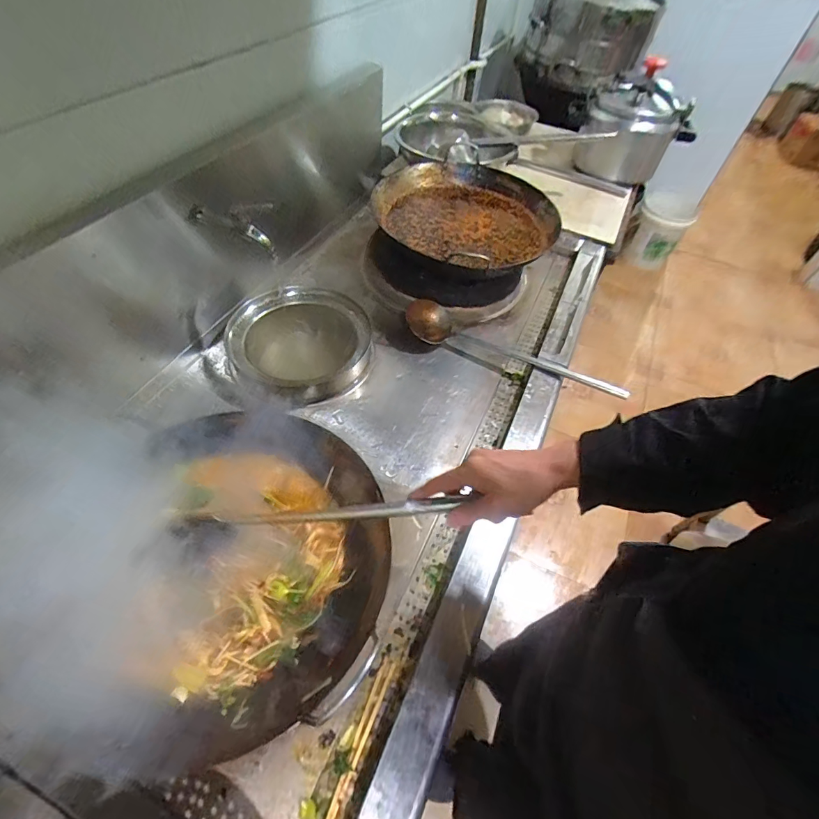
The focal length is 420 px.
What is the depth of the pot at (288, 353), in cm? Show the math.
Edges: (223, 346), (372, 346)
Actual span ~ 33.5 cm
Span in pixels = 372 - 223 = 149 px
Depth = focal length * actual span / span in pixels = 420 * 33.5 / 149 = 94.4 cm
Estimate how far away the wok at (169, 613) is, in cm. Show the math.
Edges: (0, 590), (387, 590)
Actual span ~ 50.6 cm
Span in pixels = 387 - 0 = 387 px
Depth = focal length * actual span / span in pixels = 420 * 50.6 / 387 = 54.9 cm
